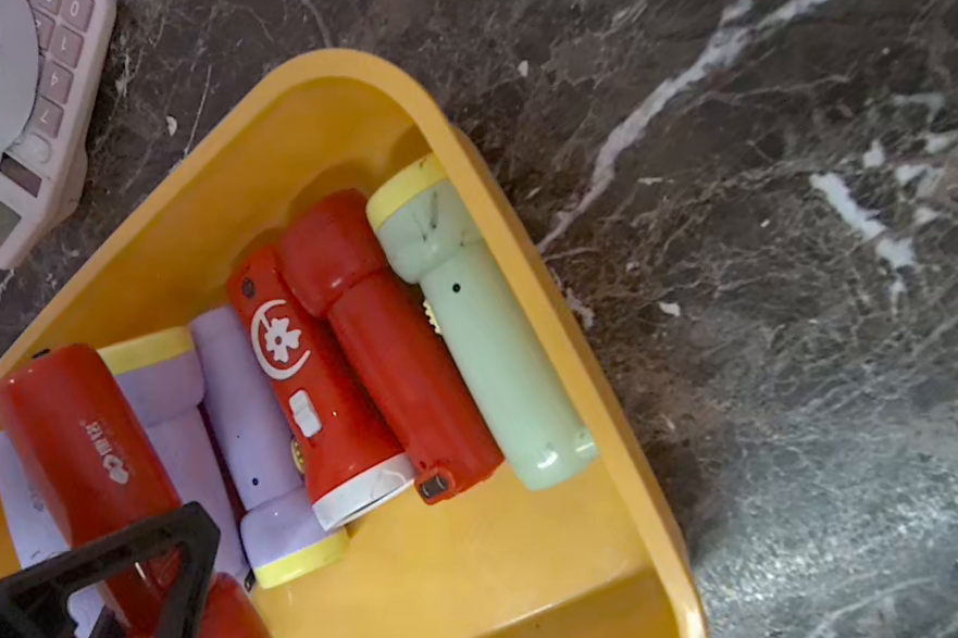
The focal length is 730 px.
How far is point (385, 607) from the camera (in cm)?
34.3
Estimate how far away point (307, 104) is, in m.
0.29
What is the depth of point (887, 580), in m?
0.25
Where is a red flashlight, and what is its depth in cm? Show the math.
Location: (330, 251)
Edge pixels: (309, 211), (462, 489)
Apparent size = √((462 - 309)² + (489 - 211)²) = 317 px
Actual size ≈ 12.6 cm
Depth = focal length · actual size / apparent size = 730 · 12.6 / 317 = 29.0 cm
